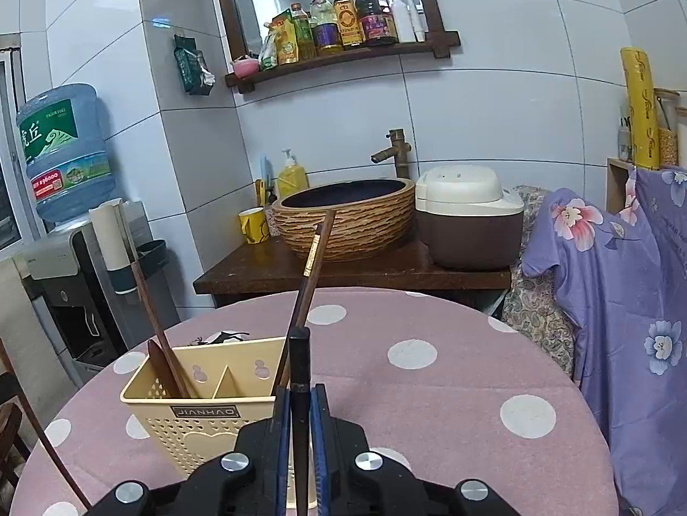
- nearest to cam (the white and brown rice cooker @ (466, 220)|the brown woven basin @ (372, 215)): The white and brown rice cooker.
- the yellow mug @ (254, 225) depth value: 43 inches.
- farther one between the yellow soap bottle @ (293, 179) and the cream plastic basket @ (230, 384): The yellow soap bottle.
